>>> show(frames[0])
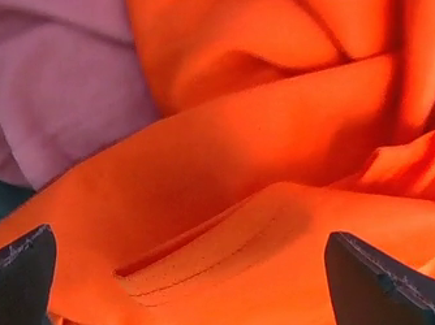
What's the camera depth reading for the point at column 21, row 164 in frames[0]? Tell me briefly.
Looks like 0.193 meters.
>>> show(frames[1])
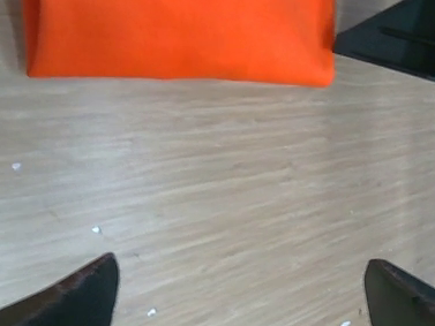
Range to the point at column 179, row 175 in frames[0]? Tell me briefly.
Estimated at 0.181 meters.
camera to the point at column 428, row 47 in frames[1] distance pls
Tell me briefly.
0.312 meters, roughly.
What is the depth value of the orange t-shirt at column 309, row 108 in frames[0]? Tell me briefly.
Close to 0.183 meters.
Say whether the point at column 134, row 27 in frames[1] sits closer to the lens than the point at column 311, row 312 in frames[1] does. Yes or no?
yes
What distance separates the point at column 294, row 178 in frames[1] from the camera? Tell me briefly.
Roughly 0.387 meters from the viewpoint.
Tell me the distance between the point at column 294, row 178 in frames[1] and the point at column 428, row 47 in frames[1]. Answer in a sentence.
They're about 0.144 meters apart.
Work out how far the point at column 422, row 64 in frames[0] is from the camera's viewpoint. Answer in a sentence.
The depth is 0.179 meters.
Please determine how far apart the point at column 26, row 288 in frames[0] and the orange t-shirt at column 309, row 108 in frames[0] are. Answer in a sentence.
They're about 0.112 meters apart.
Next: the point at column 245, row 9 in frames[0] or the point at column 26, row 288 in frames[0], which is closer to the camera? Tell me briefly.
The point at column 26, row 288 in frames[0], I think.
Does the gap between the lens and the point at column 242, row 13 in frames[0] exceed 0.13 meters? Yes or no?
yes
